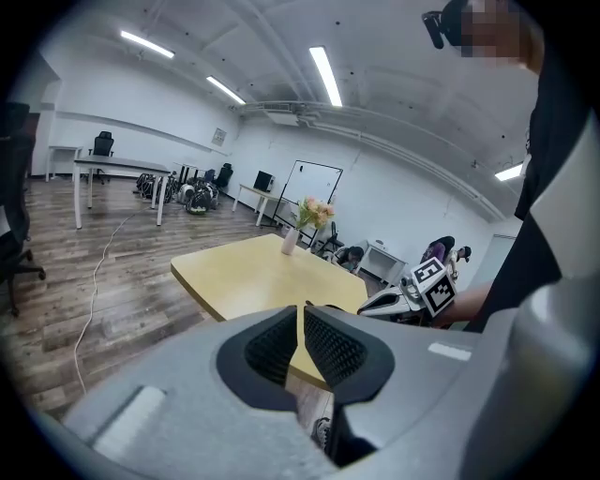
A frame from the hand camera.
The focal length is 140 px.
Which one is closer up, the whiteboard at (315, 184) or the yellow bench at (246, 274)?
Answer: yellow bench
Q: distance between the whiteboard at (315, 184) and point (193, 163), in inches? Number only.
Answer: 163.3
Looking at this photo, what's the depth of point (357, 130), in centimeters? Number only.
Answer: 255.1
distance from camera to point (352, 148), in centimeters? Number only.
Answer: 313.5
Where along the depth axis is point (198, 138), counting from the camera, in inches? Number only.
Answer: 132.3
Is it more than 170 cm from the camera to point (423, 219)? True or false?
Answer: true
